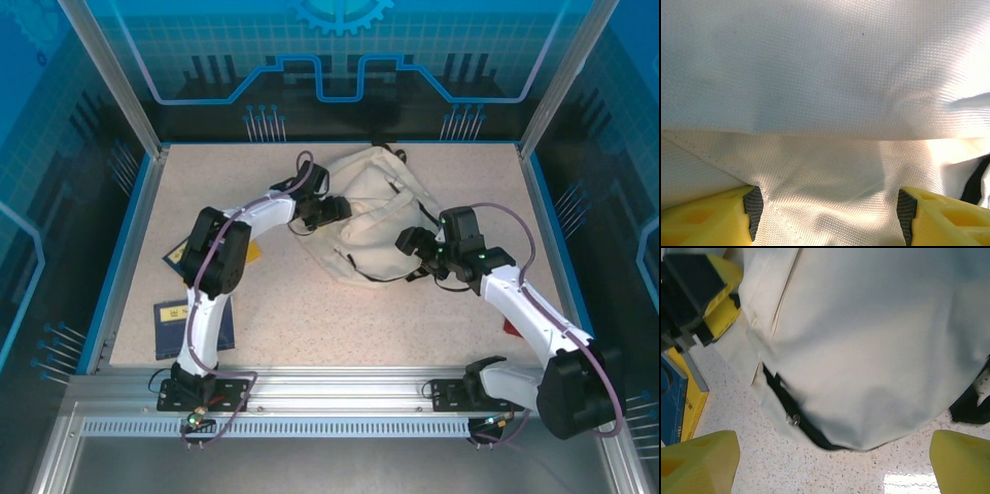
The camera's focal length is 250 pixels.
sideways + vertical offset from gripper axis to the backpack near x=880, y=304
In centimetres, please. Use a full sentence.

Aiming the tool tip at the backpack near x=880, y=304 without moving forward requires 3.4cm right and 2.4cm up.

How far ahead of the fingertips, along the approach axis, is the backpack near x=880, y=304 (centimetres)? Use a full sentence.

Only counting the approach direction, the backpack near x=880, y=304 is forward of the fingertip plane by 10.5cm.

